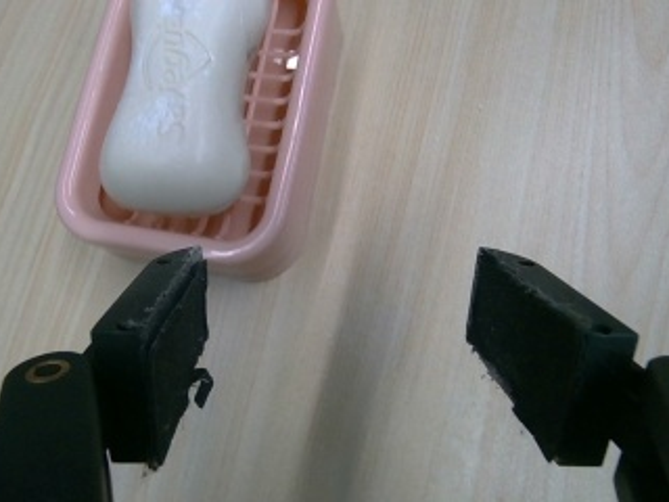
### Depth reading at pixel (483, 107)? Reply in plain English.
About 18 centimeters.

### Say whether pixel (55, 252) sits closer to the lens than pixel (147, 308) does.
no

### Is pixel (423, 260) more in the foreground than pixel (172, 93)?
no

